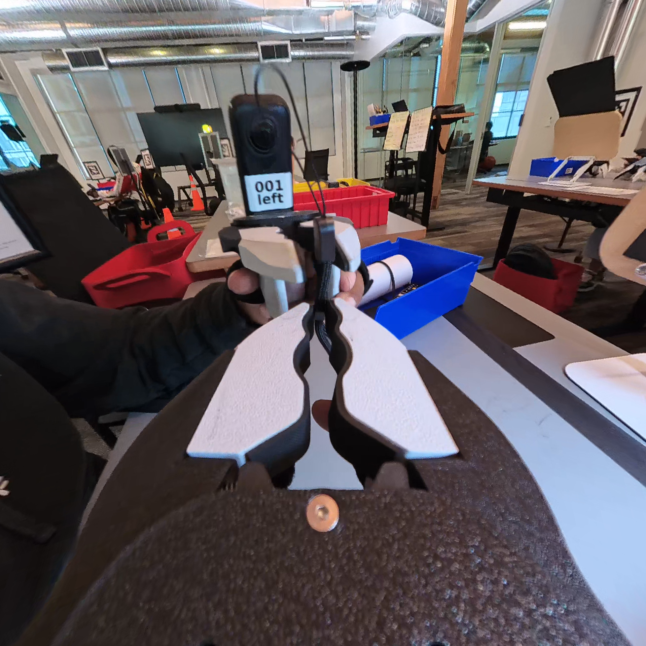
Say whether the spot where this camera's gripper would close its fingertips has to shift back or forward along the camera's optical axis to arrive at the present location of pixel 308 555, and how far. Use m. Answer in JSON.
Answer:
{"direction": "back", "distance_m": 0.100}

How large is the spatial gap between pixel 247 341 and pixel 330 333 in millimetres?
39

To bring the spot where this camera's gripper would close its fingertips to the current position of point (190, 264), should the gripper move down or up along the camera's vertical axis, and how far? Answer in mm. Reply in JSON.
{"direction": "up", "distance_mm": 158}

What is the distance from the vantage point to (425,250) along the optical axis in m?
0.616

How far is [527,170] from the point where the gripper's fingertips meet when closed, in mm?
5812

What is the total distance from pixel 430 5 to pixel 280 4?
7.212ft

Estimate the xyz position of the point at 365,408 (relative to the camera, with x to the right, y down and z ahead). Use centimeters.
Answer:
(1.1, 2.3, 7.4)

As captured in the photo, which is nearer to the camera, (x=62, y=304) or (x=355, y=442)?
(x=355, y=442)

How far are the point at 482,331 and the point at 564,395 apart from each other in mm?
156

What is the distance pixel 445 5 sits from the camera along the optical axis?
13.298 ft

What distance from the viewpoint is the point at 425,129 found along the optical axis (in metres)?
2.357

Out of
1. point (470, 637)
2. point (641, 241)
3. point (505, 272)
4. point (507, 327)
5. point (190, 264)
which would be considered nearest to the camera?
point (470, 637)

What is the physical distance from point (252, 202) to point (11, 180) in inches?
42.45

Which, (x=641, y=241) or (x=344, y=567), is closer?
(x=344, y=567)

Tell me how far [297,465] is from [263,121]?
1.086 ft

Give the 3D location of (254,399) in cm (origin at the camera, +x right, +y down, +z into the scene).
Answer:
(-1.9, 2.2, 7.6)

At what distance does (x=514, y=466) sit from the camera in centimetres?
6.0

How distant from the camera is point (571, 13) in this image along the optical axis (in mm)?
3336

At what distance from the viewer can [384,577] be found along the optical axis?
0.138ft

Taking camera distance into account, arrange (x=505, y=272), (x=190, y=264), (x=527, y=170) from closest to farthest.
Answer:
(x=190, y=264) → (x=505, y=272) → (x=527, y=170)

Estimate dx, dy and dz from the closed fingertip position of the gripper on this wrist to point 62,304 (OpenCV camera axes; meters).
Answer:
(-0.313, -0.013, 0.183)

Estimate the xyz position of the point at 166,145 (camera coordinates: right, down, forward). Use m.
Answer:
(-2.822, -3.198, 4.893)

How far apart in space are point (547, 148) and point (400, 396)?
592.2 centimetres

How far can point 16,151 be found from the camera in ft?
15.576

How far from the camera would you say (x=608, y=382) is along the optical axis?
0.372 metres

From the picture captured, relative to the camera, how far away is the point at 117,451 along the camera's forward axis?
34.2 cm
